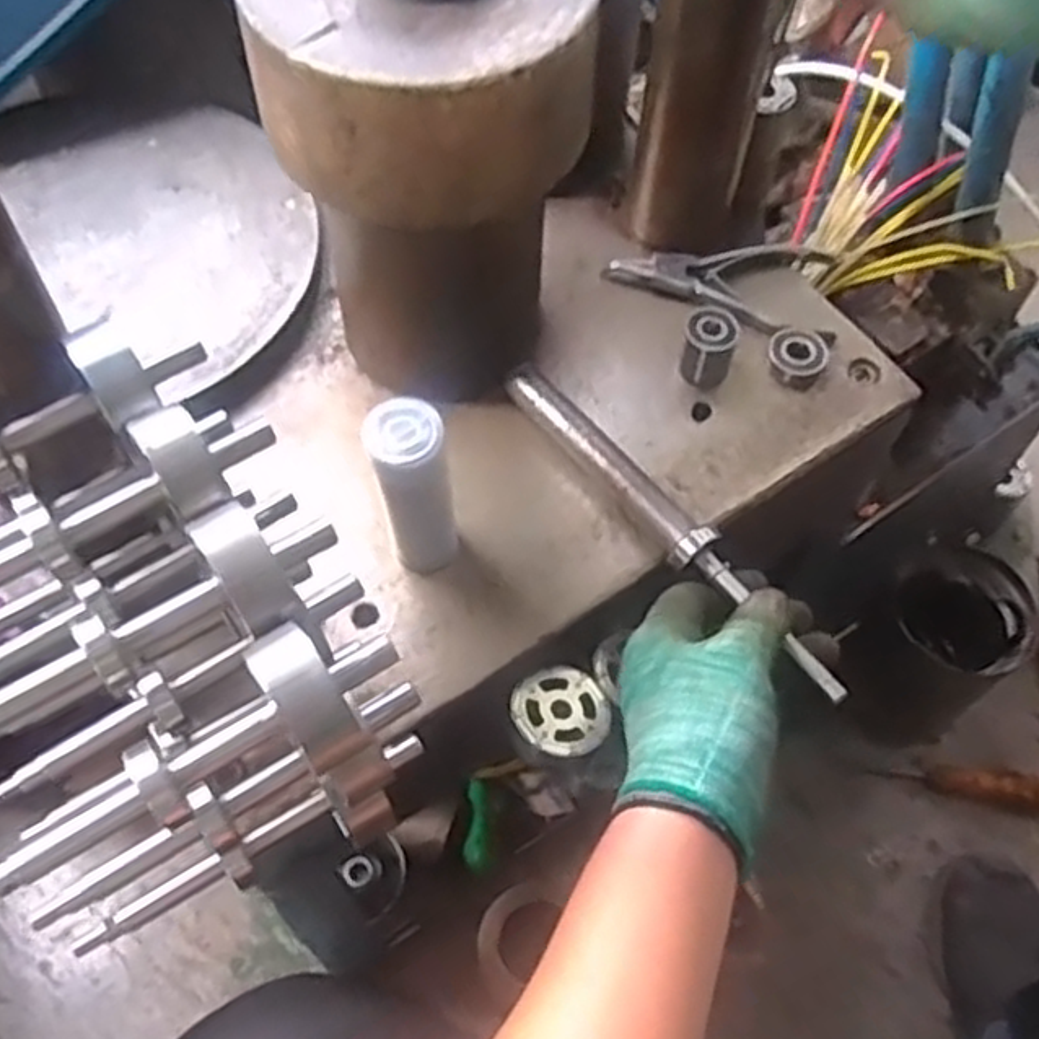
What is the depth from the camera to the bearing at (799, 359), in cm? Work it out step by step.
Opposite edges: (768, 356), (830, 356)
True size parallel to the image plane ≈ 3.6 cm
Size in the image = 830 - 768 = 62 px
Focal length ≈ 1050 px
Distance = focal length · true size / size in the image = 1050 · 3.6 / 62 = 61.0 cm
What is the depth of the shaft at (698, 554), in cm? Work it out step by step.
Opposite edges: (508, 381), (847, 690)
True size parallel to the image plane ≈ 23.9 cm
Size in the image = √((847 - 508)² + (690 - 381)²) = 459 px
Distance = focal length · true size / size in the image = 1050 · 23.9 / 459 = 54.7 cm
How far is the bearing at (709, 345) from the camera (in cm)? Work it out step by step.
Opposite edges: (719, 308), (694, 388)
True size parallel to the image plane ≈ 4.8 cm
Size in the image = √((719 - 694)² + (388 - 308)²) = 84 px
Distance = focal length · true size / size in the image = 1050 · 4.8 / 84 = 60.0 cm
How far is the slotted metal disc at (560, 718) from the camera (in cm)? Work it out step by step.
Opposite edges: (509, 712), (612, 712)
True size parallel to the image plane ≈ 5.3 cm
Size in the image = 612 - 509 = 103 px
Distance = focal length · true size / size in the image = 1050 · 5.3 / 103 = 54.0 cm
